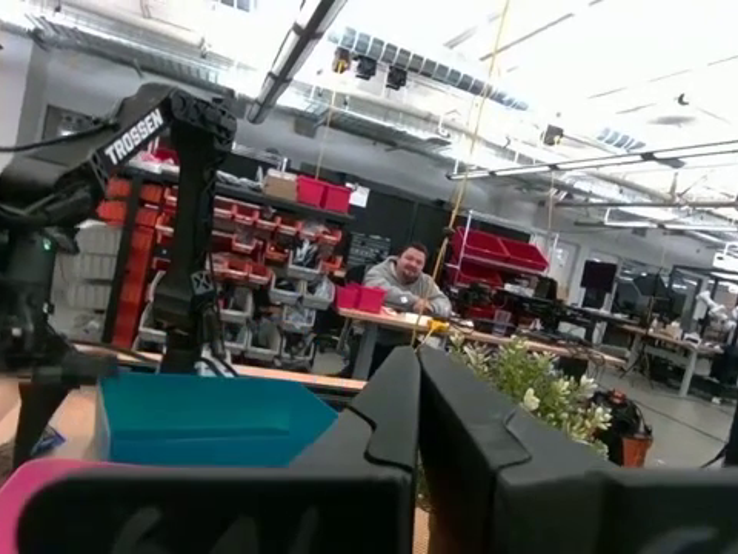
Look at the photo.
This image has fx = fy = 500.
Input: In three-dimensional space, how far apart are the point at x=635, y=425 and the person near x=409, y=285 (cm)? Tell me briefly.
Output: ~144 centimetres
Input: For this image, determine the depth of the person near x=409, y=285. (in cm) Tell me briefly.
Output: Approximately 273 centimetres.
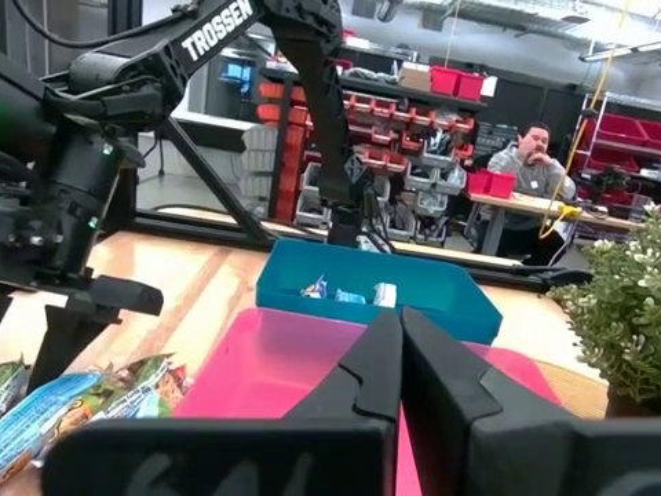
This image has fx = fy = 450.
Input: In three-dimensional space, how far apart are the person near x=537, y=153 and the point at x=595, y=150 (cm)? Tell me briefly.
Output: ~161 centimetres
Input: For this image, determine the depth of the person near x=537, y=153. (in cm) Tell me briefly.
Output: Approximately 234 centimetres.
